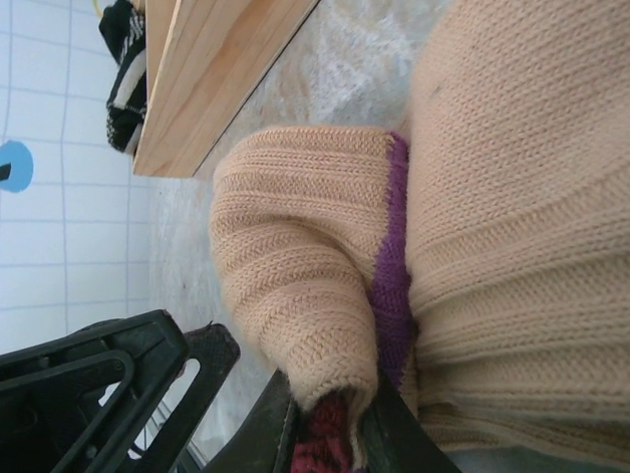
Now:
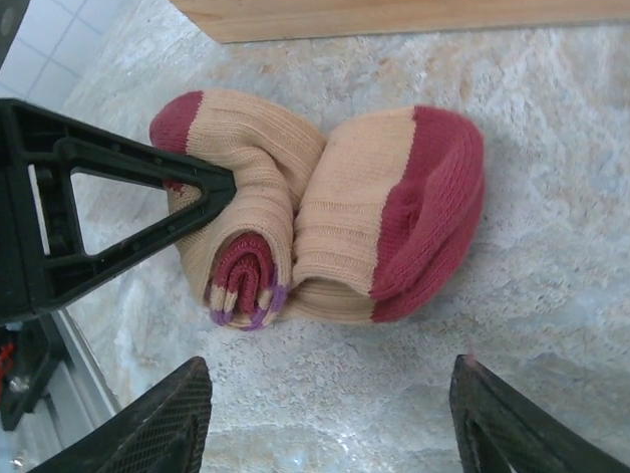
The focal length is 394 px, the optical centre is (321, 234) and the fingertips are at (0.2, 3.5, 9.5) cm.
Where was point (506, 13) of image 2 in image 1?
[289, 14]
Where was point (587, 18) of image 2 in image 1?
out of view
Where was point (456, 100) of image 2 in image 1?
[304, 101]
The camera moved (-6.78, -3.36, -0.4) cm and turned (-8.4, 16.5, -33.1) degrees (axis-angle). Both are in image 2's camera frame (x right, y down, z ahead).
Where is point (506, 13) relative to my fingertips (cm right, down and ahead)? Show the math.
Match in image 1: (289, 14)
Lens distortion: small
With the camera's turn undone = (289, 14) rotated by (8.4, -16.5, 33.1) degrees = (330, -84)
Disparity in x = 330 - 506 = -176 px
Pixels from centre = 330 - 321 = 9 px
Depth = (focal length * move right - pixels from centre * move ahead) / disparity = (394 * (-6.78) - 9 * (-0.4)) / (-176) = (-2671.32 - (-3.6)) / (-176) = -2667.72 / (-176) = 15.2 cm
Right of the camera = (x - centre x) * depth / focal length = (506 - 321) * 15.2 / 394 = 7.1 cm
Down from the camera = (y - centre y) * depth / focal length = (13 - 234) * 15.2 / 394 = -8.5 cm
From the fingertips = (right, down, depth) - fingertips = (7.1, -8.5, 15.2) - (0.2, 3.5, 9.5) = (6.9, -12.0, 5.7) cm
Between the fingers? no
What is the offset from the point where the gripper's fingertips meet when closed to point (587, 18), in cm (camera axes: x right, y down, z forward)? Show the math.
Match in image 1: out of view, so can't triangulate
Depth by eye: about 13.6 cm
Right of the camera: about 9.3 cm
Down from the camera: about -7.6 cm
From the fingertips = (right, down, depth) - fingertips = (9.3, -7.6, 13.6) - (0.2, 3.5, 9.5) = (9.1, -11.1, 4.1) cm
Between the fingers? no
